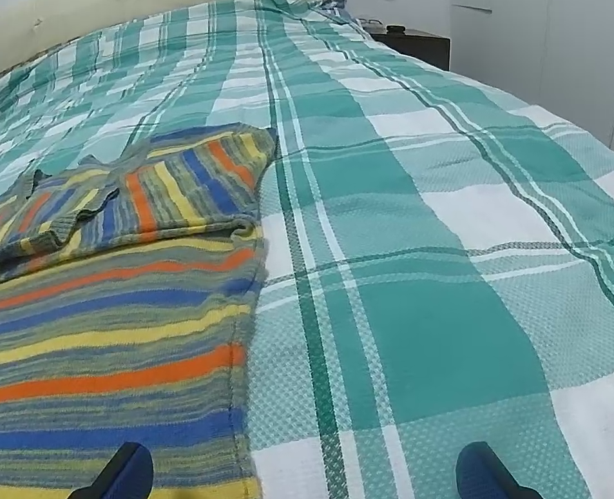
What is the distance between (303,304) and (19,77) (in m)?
1.681

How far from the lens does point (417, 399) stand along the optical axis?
0.474ft

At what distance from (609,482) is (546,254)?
14.4 cm

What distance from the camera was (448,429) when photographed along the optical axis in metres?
0.133

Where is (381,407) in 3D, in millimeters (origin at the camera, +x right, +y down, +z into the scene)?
(29, 60, 143)

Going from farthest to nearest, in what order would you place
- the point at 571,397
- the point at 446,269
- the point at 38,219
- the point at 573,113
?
1. the point at 573,113
2. the point at 38,219
3. the point at 446,269
4. the point at 571,397

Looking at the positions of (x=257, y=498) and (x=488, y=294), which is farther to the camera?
(x=488, y=294)

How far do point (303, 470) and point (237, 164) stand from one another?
0.262m

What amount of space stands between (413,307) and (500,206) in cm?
13.2

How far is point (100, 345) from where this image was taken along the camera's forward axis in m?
0.175

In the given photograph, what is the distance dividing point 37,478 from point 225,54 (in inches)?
48.07

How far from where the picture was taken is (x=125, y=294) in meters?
0.206

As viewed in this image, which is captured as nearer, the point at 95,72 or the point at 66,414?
the point at 66,414

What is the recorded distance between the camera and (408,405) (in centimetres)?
14.3

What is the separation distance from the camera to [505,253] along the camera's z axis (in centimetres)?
21.9

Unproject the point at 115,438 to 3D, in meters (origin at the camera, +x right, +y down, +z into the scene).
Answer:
(-0.080, 0.073, 0.135)

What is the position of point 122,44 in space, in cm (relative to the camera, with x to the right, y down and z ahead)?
(-66.4, -81.1, 123.5)

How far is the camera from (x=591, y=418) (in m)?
0.131

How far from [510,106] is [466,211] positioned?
0.894 ft

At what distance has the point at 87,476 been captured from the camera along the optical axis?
122mm

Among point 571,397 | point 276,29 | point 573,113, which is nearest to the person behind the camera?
point 571,397

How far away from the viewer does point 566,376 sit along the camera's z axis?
0.147 metres

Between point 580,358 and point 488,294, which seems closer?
point 580,358
